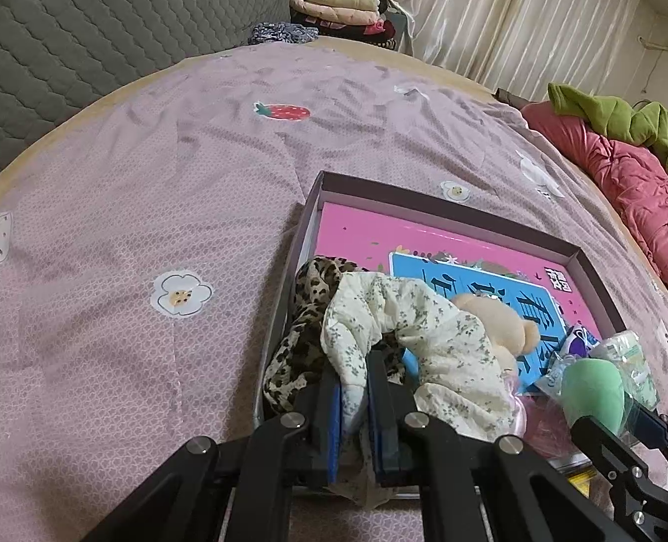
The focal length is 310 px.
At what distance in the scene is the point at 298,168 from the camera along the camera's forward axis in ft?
0.925

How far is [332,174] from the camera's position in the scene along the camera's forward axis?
25.1 cm

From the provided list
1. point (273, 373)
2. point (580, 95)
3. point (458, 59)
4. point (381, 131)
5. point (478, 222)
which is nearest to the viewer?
point (273, 373)

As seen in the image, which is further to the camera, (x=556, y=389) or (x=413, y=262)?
(x=413, y=262)

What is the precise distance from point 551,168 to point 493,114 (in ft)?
0.995

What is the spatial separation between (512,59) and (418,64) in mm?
1661

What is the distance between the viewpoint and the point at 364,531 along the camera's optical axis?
95 millimetres

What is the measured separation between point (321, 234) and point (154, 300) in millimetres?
131

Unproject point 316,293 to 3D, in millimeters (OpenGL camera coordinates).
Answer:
(-8, -11, -149)

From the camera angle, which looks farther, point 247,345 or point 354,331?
point 247,345

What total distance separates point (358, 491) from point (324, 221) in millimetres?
197

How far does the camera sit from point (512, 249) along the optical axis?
0.277 metres

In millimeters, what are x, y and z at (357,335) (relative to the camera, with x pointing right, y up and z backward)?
(9, -25, -116)

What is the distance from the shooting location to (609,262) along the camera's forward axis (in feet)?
1.026

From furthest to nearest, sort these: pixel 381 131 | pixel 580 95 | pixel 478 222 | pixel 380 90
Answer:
1. pixel 580 95
2. pixel 380 90
3. pixel 381 131
4. pixel 478 222

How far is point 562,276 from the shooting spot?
0.267 meters

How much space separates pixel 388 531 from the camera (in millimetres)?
95

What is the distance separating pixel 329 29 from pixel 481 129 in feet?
4.338

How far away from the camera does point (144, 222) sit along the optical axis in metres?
0.190

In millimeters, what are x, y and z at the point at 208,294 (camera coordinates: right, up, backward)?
(-75, -14, -170)

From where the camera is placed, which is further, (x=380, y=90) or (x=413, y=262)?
(x=380, y=90)

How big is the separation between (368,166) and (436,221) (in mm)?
97

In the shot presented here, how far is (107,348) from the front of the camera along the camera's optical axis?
128 millimetres
